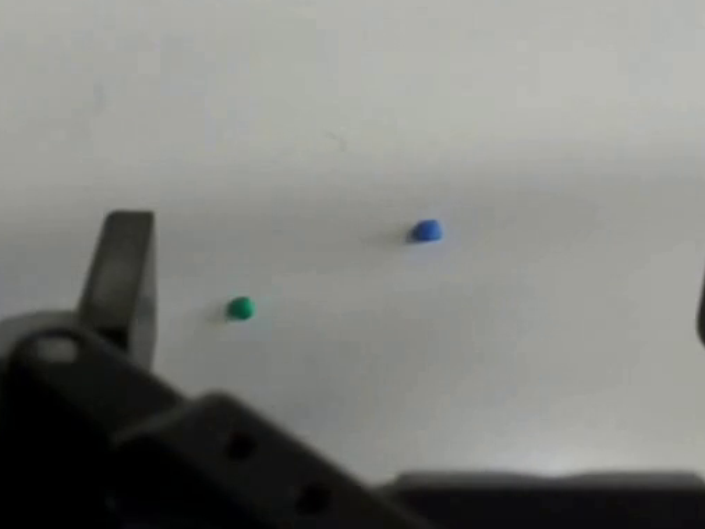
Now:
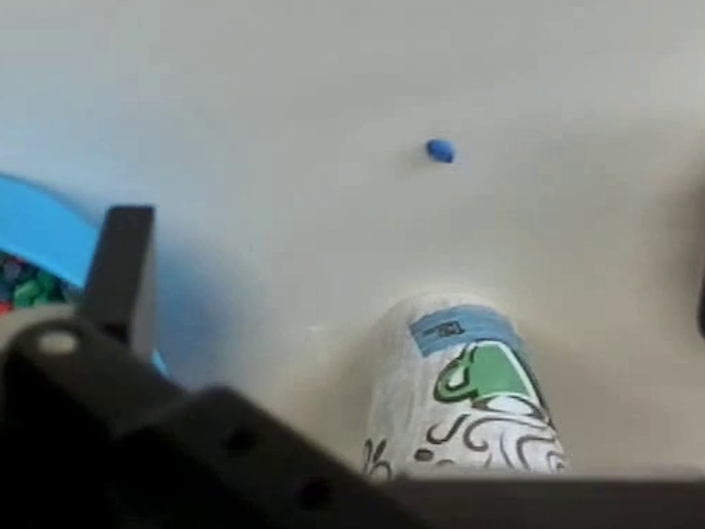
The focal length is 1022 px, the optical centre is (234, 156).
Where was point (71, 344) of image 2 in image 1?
on the gripper
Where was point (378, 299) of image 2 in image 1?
out of view
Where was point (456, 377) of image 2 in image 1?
out of view
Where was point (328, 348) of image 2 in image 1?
out of view
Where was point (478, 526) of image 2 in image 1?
on the gripper
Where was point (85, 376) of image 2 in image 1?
on the gripper
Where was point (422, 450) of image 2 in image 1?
out of view
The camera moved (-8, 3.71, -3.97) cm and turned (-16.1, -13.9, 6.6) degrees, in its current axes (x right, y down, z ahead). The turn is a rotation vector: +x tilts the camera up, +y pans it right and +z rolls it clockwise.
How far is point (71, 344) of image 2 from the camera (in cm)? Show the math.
Match in image 1: it moves with the camera, so can't triangulate
Depth ≈ 11.6 cm
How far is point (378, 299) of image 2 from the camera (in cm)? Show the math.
Match in image 1: out of view, so can't triangulate
Depth ≈ 41.1 cm
